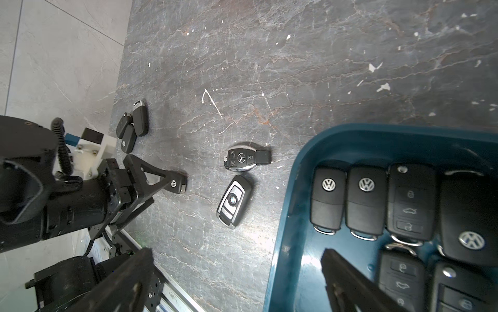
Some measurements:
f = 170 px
Tool tip moves 6.1 centimeters along its heading. Still short of the BMW key at [234, 201] afterwards? Answer yes or no.
yes

Relative to the gripper, how far over to the left or right is the BMW key at [234, 201] in centimeters?
Looks like 1.0 centimeters left.

